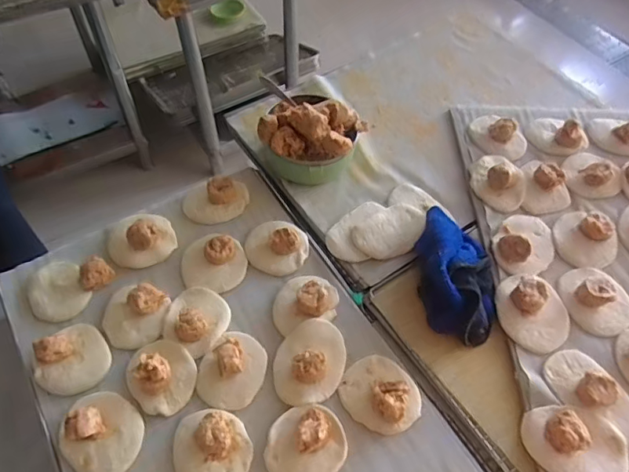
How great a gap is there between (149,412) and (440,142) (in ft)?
1.972

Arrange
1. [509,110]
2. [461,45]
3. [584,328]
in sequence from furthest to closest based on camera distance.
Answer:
[461,45] > [509,110] > [584,328]

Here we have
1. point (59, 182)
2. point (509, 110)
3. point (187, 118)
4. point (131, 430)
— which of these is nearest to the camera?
point (131, 430)

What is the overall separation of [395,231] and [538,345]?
23.5 cm

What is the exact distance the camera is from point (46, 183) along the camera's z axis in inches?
67.98

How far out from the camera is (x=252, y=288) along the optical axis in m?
0.675

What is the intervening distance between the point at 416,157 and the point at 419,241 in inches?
7.38

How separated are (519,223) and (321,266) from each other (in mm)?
296

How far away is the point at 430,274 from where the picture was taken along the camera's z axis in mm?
623

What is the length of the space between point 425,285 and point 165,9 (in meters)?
0.952

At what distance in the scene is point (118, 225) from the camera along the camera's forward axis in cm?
70.4

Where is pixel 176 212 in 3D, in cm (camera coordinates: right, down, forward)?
(-20.7, -3.6, 74.0)

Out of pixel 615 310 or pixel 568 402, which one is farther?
pixel 615 310

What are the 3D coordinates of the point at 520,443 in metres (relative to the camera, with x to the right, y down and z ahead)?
(0.232, 0.234, 0.557)

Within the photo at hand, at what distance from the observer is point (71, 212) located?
1796 mm

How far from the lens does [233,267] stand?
682 mm

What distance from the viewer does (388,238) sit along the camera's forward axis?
0.699 meters

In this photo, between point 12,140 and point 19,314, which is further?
point 12,140

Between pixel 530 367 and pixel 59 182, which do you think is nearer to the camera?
pixel 530 367

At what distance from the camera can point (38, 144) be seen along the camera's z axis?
171.9cm

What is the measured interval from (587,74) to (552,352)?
237.4 centimetres

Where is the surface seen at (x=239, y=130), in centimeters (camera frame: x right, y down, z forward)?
(-12.5, -17.6, 82.6)

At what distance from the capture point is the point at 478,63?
0.956 m
